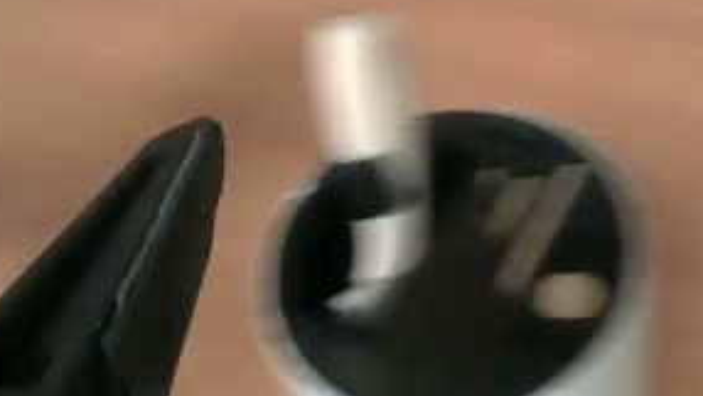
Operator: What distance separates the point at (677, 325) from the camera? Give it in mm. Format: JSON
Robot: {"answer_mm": 481}
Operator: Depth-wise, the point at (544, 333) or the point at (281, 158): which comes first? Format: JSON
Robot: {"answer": "point at (544, 333)"}
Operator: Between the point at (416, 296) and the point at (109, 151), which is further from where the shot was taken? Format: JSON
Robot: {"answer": "point at (109, 151)"}
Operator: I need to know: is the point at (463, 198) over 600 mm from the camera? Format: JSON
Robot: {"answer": false}
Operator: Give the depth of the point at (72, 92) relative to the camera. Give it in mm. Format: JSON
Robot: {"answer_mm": 844}
